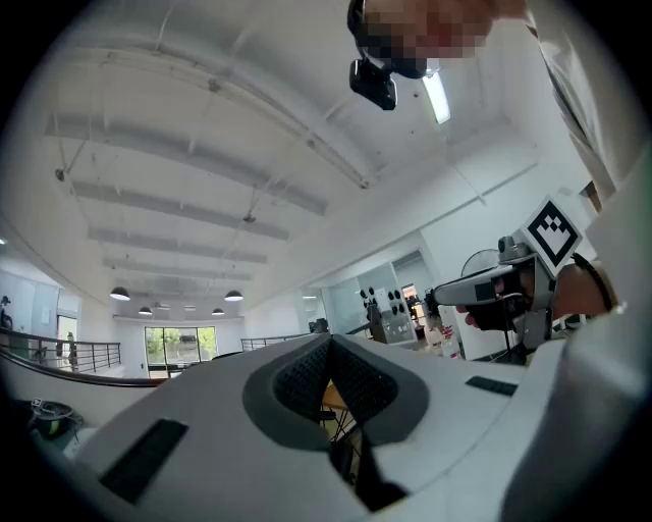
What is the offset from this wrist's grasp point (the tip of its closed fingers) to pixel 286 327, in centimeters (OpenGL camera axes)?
(-131.6, -209.0, -438.1)

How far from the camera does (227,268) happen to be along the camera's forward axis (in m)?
4.86

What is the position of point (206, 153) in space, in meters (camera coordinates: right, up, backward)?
(-1.830, 1.588, -1.665)

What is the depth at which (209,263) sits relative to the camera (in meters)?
4.31

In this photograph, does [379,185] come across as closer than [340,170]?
No

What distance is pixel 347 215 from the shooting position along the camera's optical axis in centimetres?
320.6

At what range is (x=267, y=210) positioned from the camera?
3.24m

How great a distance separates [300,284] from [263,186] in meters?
2.56

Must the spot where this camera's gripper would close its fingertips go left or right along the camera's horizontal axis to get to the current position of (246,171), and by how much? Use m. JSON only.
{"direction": "left", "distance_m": 1.398}

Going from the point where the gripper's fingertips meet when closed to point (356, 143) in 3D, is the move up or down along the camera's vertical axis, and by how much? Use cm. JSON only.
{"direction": "up", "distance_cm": 185.8}

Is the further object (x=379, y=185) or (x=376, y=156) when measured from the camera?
(x=379, y=185)

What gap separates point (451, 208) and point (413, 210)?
2.012ft

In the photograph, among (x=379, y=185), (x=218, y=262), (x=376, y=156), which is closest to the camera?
(x=376, y=156)

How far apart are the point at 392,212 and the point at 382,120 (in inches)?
58.60

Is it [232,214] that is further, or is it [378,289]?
[378,289]

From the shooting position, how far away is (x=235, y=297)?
3888 mm

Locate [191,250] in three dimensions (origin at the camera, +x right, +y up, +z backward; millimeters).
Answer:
(-3902, 257, -3509)

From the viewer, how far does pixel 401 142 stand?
2.07m

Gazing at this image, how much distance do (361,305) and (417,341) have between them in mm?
1975

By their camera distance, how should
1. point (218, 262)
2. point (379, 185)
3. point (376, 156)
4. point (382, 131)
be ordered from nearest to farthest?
1. point (382, 131)
2. point (376, 156)
3. point (379, 185)
4. point (218, 262)

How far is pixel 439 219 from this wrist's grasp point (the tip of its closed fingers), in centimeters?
262.5

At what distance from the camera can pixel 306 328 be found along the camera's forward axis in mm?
4242

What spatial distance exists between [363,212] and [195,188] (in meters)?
3.27

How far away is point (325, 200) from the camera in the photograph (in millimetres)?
3342

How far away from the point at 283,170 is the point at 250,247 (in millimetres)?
2868

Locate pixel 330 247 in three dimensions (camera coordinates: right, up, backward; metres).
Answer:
(0.044, 0.274, -3.451)

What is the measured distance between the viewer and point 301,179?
267.1 centimetres
